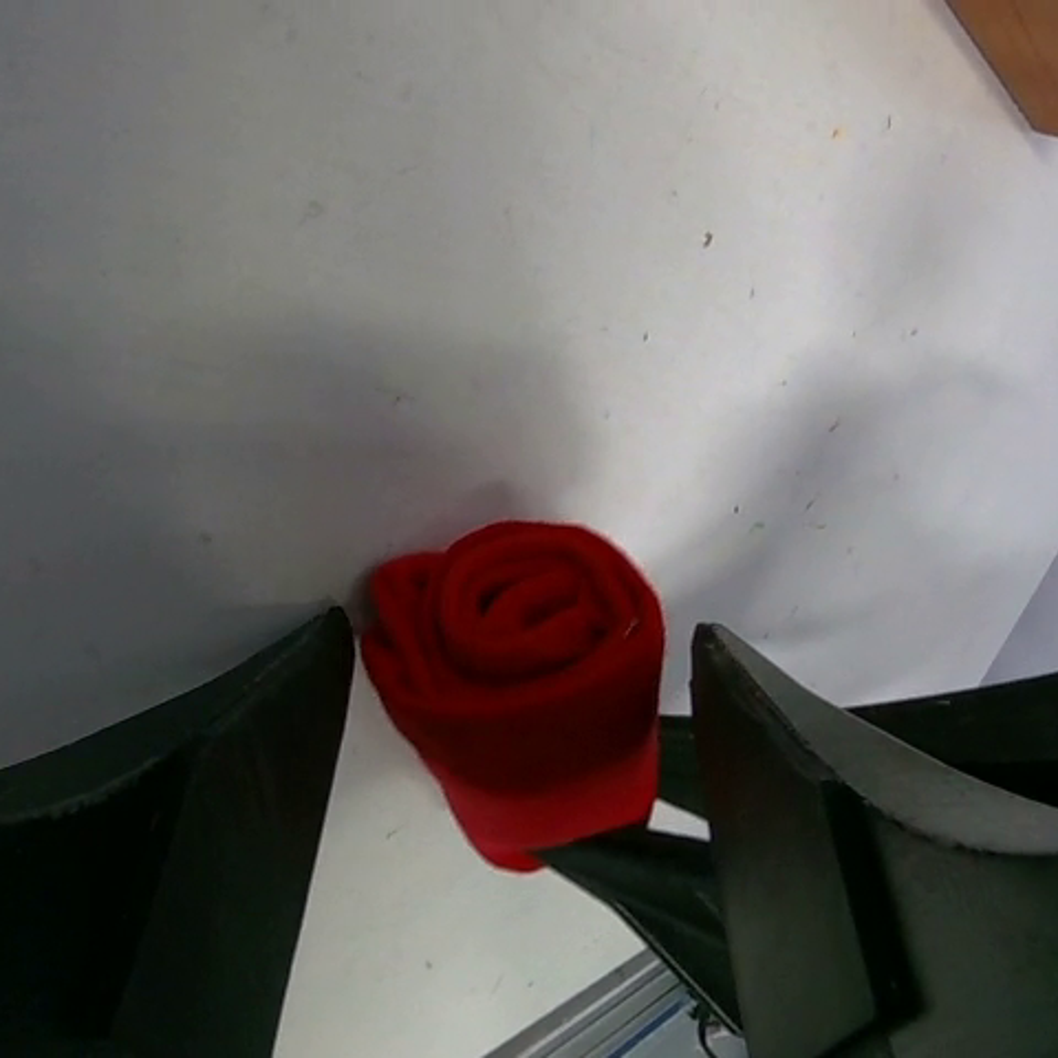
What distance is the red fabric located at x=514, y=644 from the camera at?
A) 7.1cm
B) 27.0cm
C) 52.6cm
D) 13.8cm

D

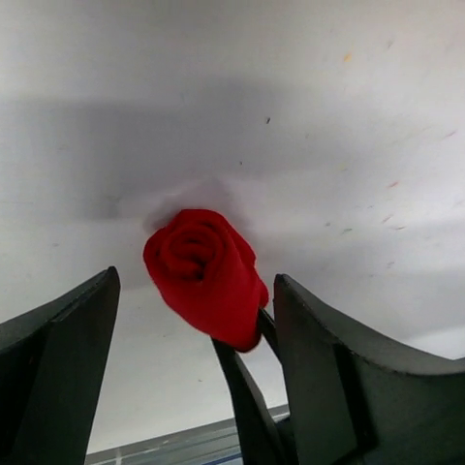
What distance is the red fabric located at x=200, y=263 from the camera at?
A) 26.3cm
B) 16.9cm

B

